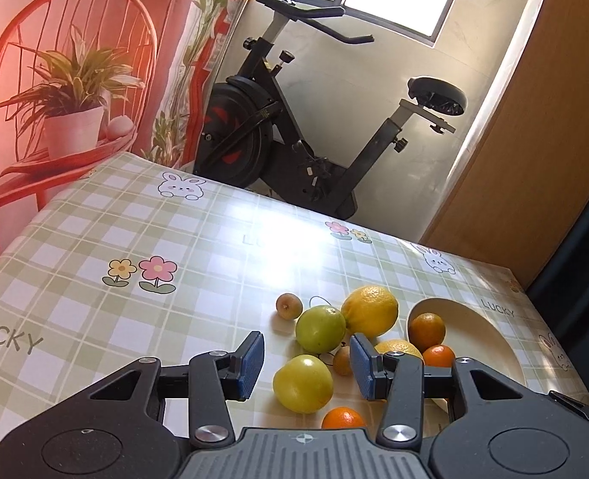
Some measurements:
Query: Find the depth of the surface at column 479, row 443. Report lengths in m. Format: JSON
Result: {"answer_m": 0.047}
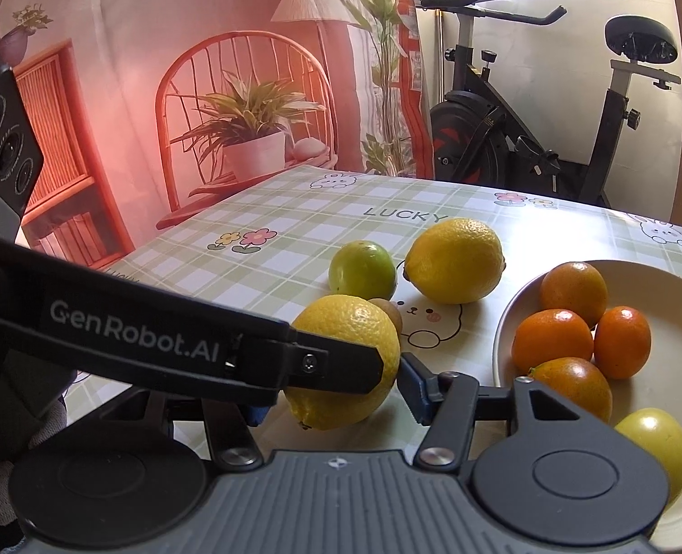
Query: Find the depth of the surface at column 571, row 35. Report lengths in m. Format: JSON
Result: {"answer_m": 0.788}
